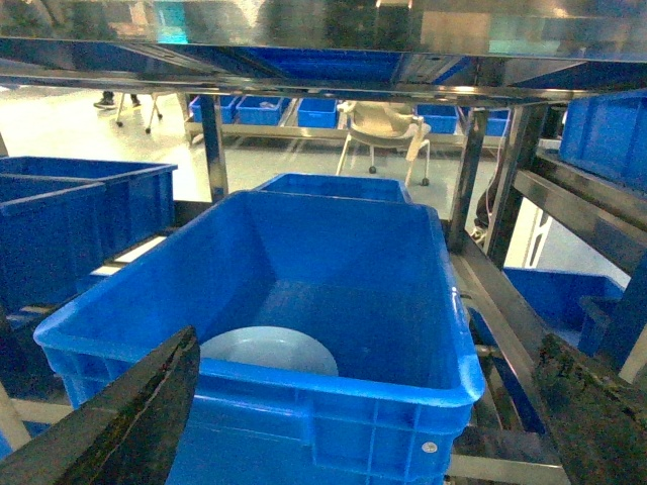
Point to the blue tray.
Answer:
[344, 253]

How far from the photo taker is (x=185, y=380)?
9.0cm

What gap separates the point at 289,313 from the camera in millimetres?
658

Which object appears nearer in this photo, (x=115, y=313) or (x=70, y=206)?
(x=115, y=313)

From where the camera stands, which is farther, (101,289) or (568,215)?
(568,215)

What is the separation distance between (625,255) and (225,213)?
1.947 ft

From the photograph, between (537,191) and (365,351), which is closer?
(365,351)

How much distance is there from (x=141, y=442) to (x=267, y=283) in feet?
2.18

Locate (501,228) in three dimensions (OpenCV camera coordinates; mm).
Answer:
(439, -59, 1027)

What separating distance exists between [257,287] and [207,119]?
20.94 inches

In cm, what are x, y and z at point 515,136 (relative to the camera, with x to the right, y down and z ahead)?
(41.5, -25.8, 90.0)

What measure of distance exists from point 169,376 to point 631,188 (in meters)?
0.87

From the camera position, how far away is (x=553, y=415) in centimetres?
9.2

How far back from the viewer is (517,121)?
0.88 m

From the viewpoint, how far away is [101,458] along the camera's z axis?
64mm

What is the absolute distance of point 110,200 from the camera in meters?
0.86

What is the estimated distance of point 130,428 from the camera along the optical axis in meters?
0.07

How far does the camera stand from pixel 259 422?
270 millimetres
